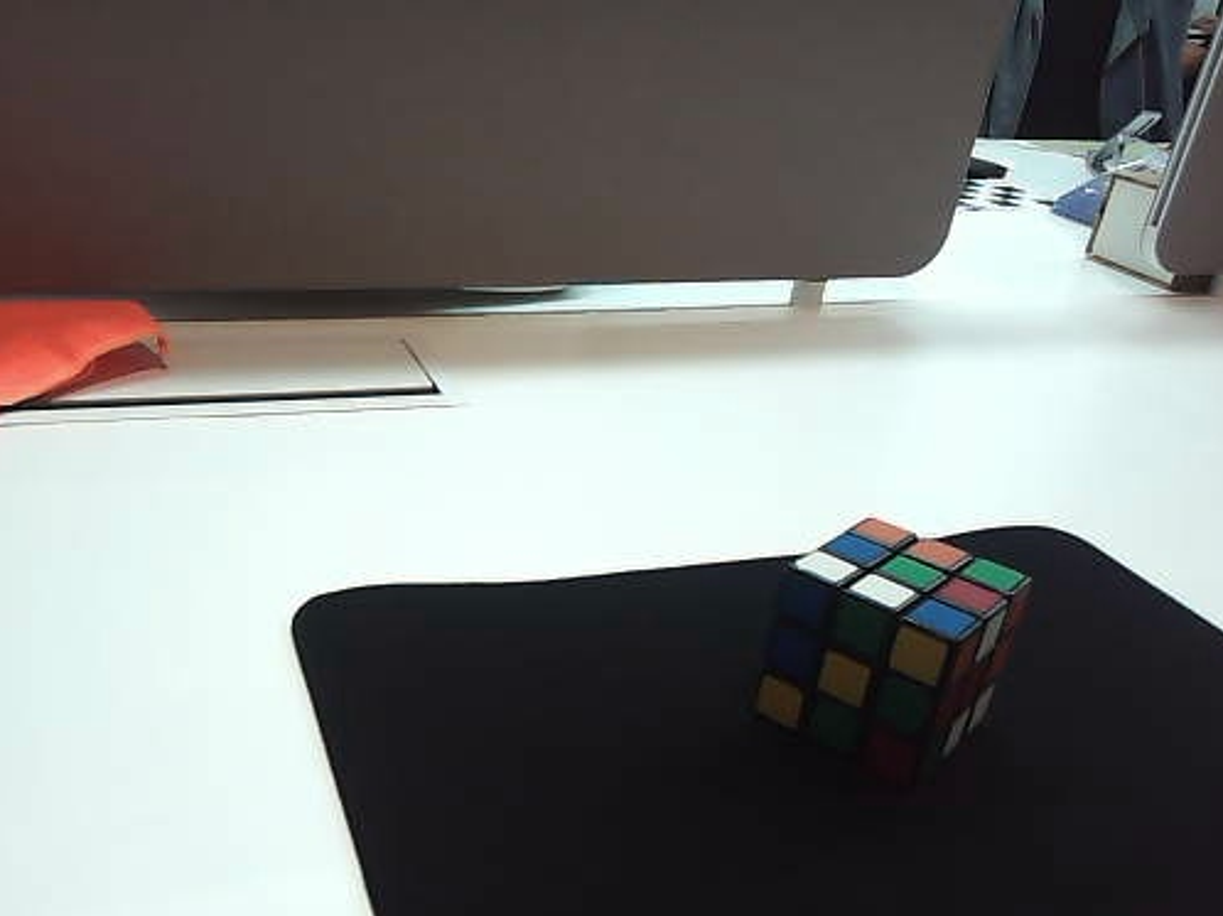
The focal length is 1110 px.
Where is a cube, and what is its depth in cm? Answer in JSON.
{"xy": [892, 632], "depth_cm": 33.4}
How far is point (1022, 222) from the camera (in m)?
1.132
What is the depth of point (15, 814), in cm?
32.1
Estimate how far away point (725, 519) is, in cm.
51.4
